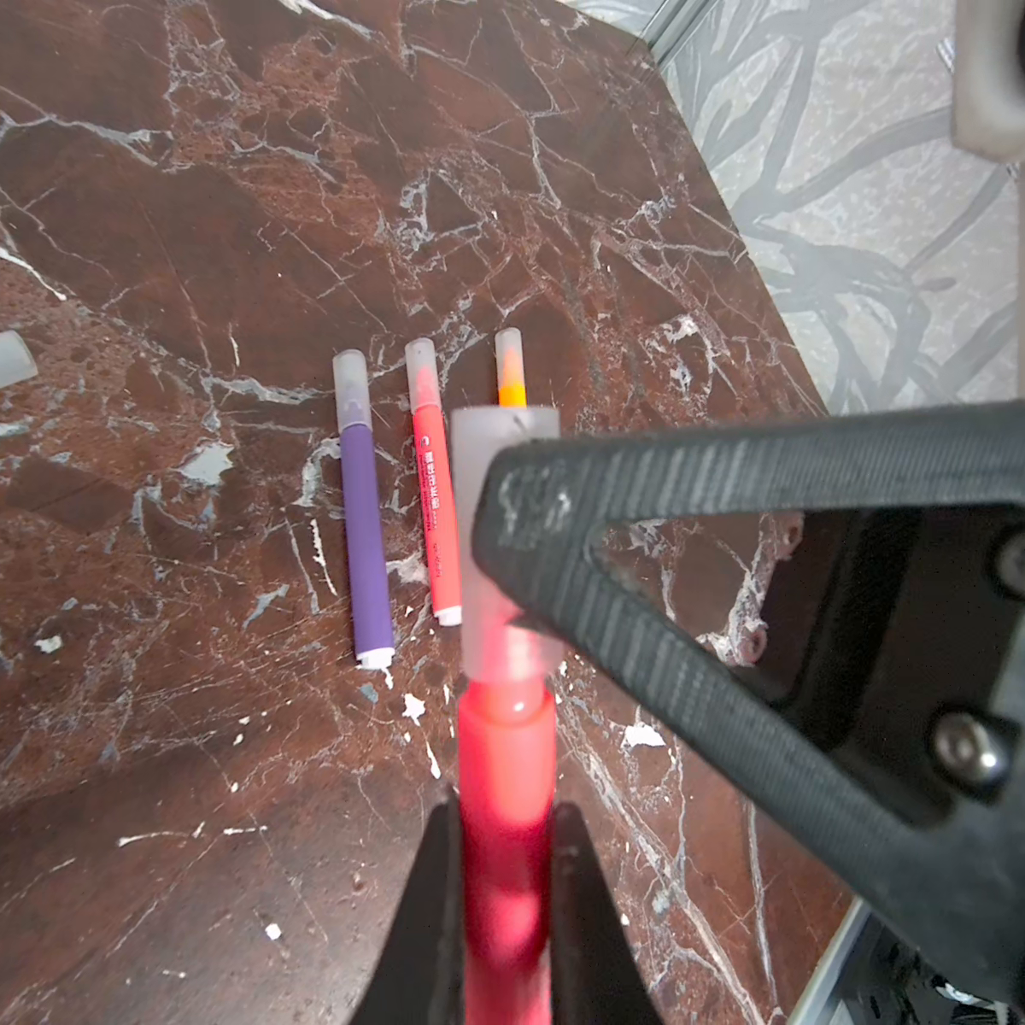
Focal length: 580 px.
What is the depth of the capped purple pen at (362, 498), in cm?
24.6
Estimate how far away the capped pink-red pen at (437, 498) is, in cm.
27.4
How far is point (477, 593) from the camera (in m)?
0.08
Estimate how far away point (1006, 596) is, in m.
0.07
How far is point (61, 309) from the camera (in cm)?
21.9
